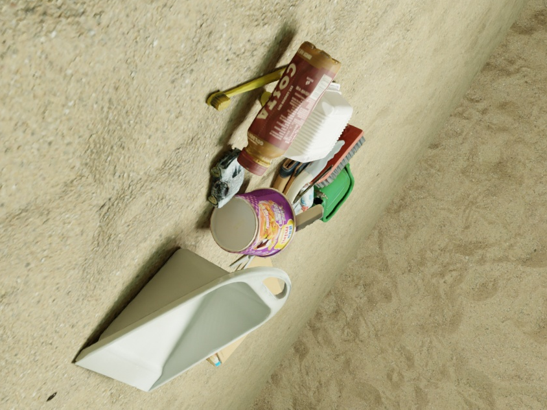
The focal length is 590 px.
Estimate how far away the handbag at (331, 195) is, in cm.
132.4
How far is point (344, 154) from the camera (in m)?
1.129
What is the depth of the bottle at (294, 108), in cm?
74.7
